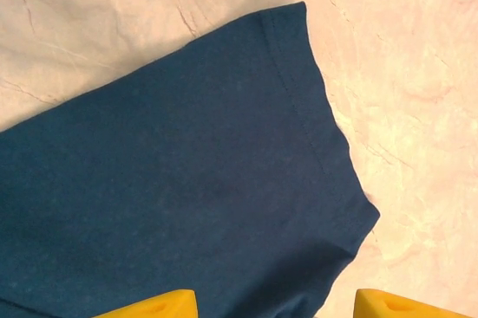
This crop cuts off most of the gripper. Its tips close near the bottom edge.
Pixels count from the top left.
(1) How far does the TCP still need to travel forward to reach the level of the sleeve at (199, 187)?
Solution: 9.1 centimeters along the approach axis.
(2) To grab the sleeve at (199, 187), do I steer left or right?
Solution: Should be left.
